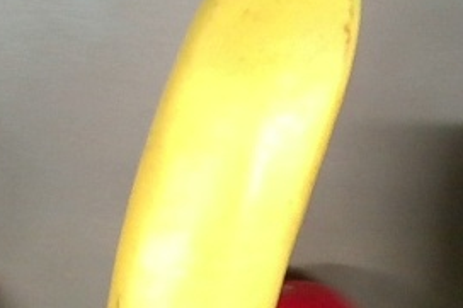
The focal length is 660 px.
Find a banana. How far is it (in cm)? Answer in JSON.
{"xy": [261, 74], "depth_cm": 12.3}
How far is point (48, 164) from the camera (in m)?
0.309
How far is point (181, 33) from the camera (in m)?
0.290
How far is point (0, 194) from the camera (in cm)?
31.5
